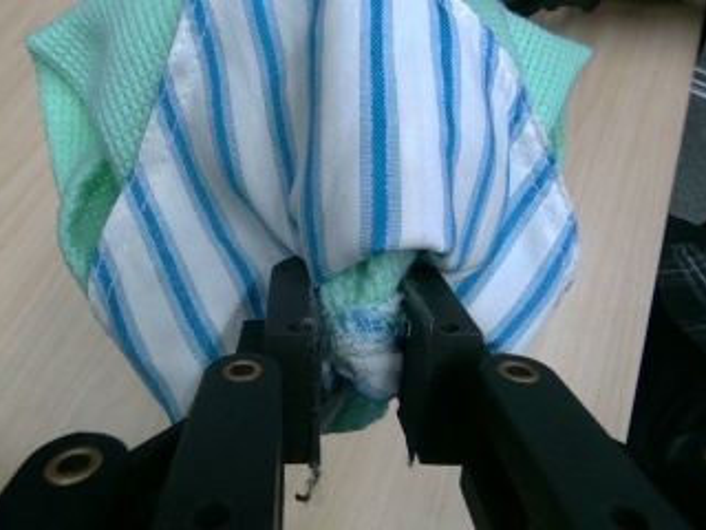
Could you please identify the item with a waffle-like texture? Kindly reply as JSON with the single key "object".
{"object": "green cloth"}
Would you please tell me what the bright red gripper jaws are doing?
The jaws are black, not red; they're gripping fabric.
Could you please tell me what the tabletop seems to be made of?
Light-coloured wood or wood laminate
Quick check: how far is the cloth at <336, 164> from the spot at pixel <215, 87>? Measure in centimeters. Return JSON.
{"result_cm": 3.3}
